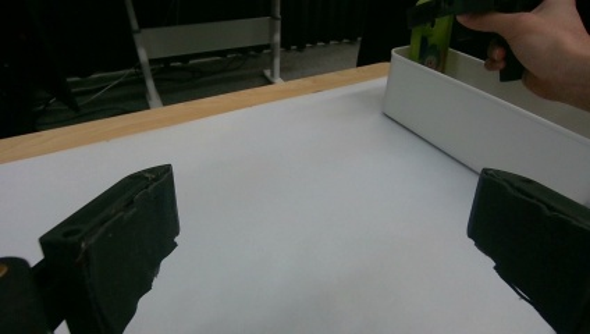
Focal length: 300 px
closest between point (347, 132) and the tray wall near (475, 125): the tray wall near (475, 125)
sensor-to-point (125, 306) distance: 7 centimetres
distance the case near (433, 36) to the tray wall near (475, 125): 15 centimetres
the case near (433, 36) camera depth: 41 centimetres
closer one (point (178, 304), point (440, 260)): point (178, 304)
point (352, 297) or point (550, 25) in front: point (352, 297)
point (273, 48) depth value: 185 centimetres
